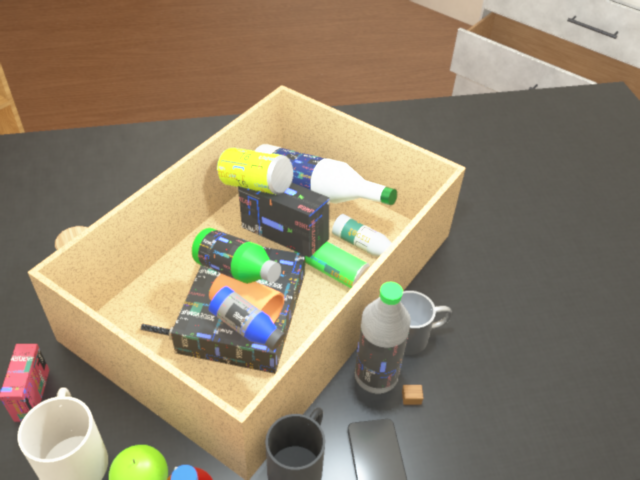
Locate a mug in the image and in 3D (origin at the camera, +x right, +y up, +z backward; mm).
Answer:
(61,436), at (-370, -281, -970)

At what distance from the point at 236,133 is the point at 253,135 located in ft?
0.192

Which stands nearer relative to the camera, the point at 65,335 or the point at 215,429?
the point at 215,429

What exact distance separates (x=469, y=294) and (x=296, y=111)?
48.4 cm

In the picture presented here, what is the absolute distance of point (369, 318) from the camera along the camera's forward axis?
95.5 cm

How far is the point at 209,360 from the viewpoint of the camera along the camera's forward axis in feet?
3.544

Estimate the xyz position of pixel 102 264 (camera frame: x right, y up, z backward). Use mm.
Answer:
(-352, -40, -1095)

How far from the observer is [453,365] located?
43.13 inches

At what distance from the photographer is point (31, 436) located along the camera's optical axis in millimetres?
908

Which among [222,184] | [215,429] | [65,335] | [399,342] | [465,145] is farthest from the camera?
[465,145]

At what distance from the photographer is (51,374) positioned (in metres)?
1.057

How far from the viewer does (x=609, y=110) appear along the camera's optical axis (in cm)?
159.6

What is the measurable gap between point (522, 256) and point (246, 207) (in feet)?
1.708

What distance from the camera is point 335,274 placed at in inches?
46.19

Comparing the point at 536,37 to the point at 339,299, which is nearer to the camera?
the point at 339,299

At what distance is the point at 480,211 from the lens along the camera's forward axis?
52.93 inches

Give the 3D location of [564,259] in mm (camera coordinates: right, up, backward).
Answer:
(456, -36, -1264)

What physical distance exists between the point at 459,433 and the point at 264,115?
67.9 centimetres
